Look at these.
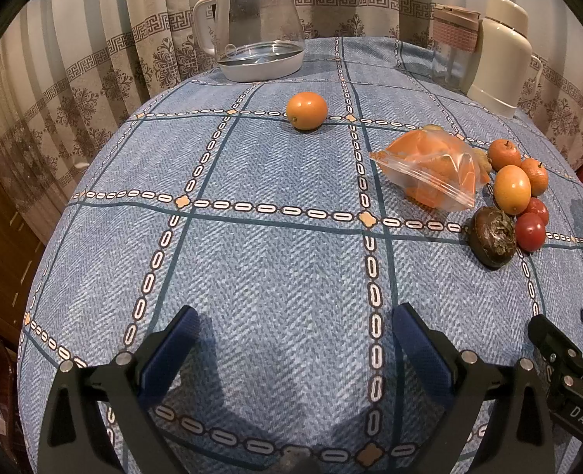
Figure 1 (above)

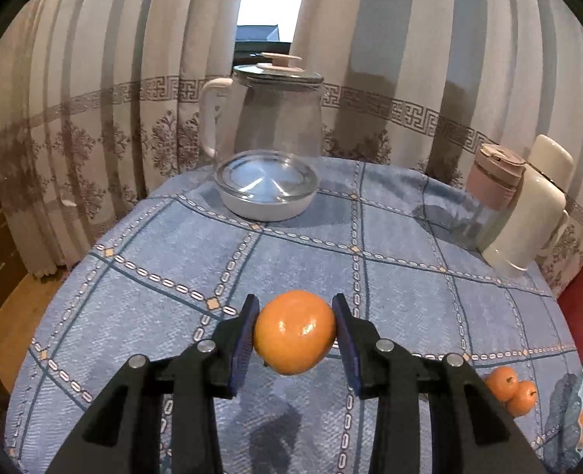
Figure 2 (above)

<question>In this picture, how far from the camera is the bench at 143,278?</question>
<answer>Close to 19.0 cm.</answer>
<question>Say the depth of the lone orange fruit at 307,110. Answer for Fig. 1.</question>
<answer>18.9 cm or so.</answer>
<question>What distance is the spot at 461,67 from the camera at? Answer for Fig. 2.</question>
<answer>30.9 cm from the camera.</answer>
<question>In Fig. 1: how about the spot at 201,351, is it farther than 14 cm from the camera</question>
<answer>No.</answer>
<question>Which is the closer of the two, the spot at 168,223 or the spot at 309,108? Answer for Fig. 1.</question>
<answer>Should be the spot at 168,223.</answer>
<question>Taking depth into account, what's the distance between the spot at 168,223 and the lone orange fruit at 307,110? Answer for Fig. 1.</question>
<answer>~14.7 cm</answer>
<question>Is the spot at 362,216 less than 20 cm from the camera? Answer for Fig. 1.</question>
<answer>Yes.</answer>
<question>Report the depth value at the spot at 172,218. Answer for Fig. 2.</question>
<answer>26.2 cm, roughly.</answer>
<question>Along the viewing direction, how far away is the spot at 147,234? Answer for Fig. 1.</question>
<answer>Its depth is about 13.8 cm.</answer>
